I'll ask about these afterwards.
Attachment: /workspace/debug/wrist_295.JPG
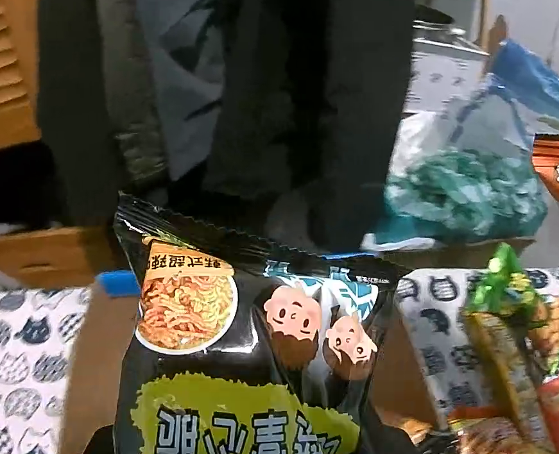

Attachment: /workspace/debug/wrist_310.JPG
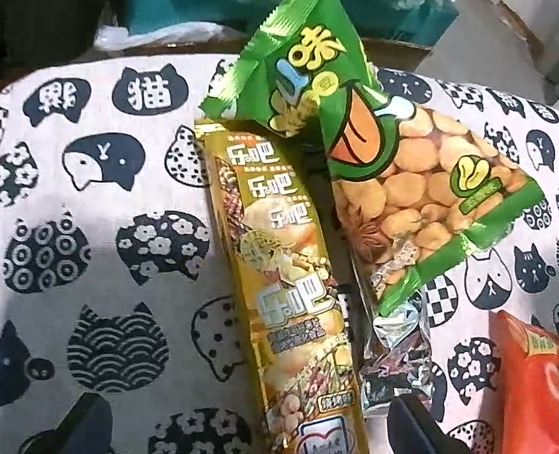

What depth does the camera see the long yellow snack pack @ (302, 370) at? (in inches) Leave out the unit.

5.1

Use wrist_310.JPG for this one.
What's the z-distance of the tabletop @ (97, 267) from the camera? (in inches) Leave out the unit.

5.8

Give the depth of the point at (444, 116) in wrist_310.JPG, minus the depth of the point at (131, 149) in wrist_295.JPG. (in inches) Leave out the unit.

-15.9

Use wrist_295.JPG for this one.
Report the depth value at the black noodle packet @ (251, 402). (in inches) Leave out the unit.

3.0

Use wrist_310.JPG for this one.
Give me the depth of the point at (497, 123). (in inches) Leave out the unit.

9.9

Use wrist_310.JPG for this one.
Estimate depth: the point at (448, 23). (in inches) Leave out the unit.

15.3

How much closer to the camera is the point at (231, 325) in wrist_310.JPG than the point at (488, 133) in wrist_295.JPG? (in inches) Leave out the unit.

16.3

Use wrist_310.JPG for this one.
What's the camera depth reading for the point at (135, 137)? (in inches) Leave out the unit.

7.2

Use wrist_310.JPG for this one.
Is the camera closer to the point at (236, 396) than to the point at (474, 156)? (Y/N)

N

